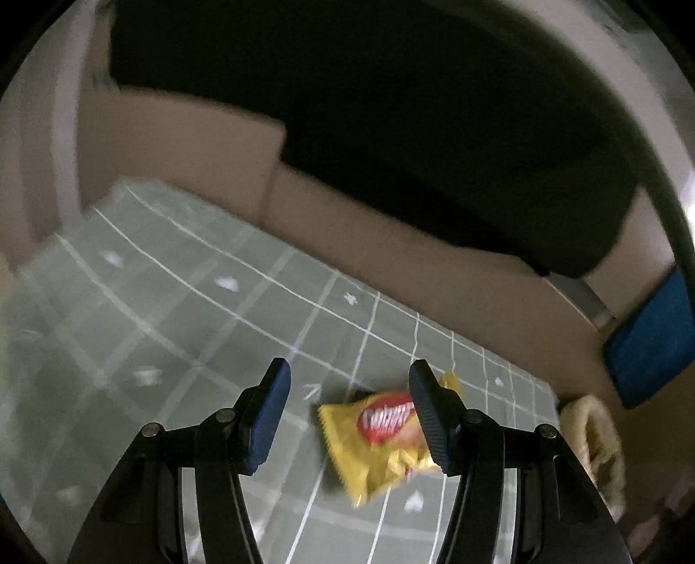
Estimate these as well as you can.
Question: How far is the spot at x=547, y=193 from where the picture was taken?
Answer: about 15.5cm

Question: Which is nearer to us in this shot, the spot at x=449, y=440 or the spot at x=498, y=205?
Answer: the spot at x=449, y=440

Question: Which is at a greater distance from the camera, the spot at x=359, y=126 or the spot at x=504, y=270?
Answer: the spot at x=504, y=270

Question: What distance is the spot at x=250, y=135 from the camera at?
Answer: about 20.4cm

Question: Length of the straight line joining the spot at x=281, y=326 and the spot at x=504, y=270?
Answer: about 20.3cm

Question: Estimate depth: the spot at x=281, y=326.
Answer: about 19.8cm

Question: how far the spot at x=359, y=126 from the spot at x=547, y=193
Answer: about 15.3cm

